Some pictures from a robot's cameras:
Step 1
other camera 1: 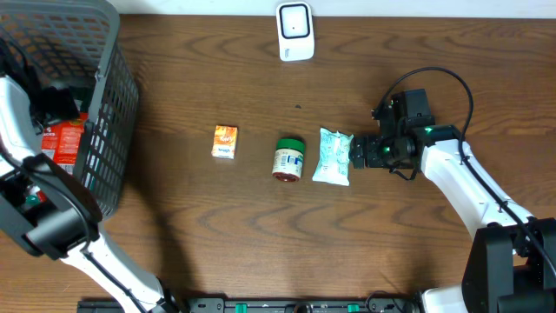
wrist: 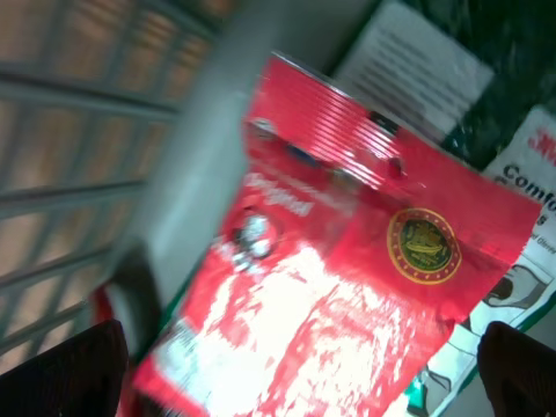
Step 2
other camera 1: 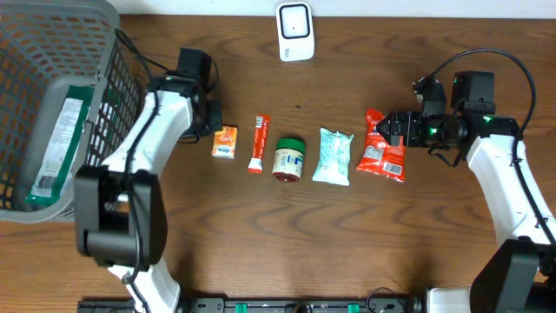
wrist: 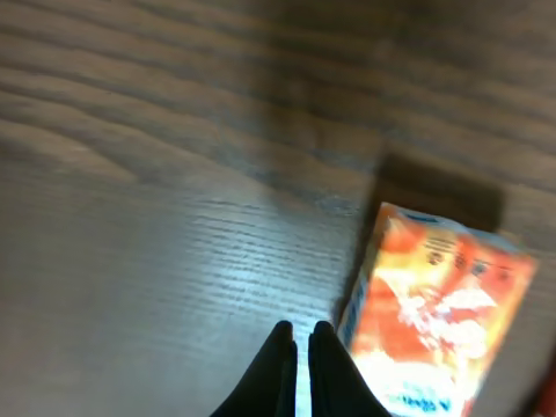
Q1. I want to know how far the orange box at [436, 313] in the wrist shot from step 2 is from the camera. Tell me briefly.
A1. About 128 millimeters.

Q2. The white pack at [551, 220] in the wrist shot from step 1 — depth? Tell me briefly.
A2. 143 millimeters, roughly.

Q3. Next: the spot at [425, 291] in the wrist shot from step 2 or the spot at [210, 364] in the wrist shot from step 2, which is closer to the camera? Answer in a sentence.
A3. The spot at [425, 291] in the wrist shot from step 2 sits closer.

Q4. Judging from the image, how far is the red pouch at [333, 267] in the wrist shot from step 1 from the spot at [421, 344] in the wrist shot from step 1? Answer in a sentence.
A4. I get 44 millimeters.

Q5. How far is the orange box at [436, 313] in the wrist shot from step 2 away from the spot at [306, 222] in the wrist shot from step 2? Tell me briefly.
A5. Looks like 59 millimeters.

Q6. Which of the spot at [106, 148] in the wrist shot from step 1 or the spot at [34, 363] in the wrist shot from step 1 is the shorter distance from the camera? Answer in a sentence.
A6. The spot at [34, 363] in the wrist shot from step 1 is nearer.

